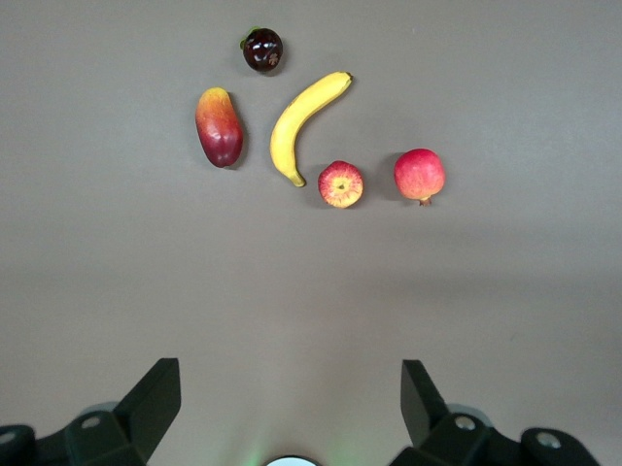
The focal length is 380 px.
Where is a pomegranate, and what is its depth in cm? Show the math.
Location: (418, 170)
Edge pixels: (403, 196), (434, 154)
Size in the image = √((434 - 403)² + (196 - 154)²) = 52 px
Actual size ≈ 7.6 cm
Depth = focal length · actual size / size in the image = 380 · 7.6 / 52 = 55.5 cm
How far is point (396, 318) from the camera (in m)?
0.664
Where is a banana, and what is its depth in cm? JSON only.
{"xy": [333, 84], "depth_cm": 57.3}
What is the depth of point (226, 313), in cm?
67.6
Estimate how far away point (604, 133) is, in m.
0.598
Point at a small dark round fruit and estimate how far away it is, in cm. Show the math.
Location: (262, 46)
Edge pixels: (243, 50), (282, 50)
Size in the image = 282 - 243 = 39 px
Actual size ≈ 5.8 cm
Depth = focal length · actual size / size in the image = 380 · 5.8 / 39 = 56.5 cm
